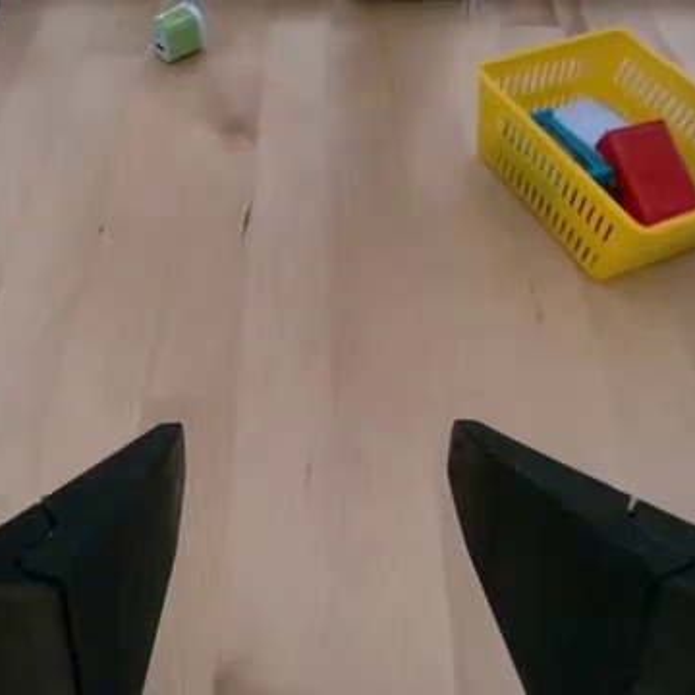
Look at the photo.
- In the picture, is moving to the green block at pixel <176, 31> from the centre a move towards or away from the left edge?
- towards
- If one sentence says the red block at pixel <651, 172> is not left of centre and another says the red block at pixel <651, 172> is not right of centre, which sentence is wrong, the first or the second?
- the second
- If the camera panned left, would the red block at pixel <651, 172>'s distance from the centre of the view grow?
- yes
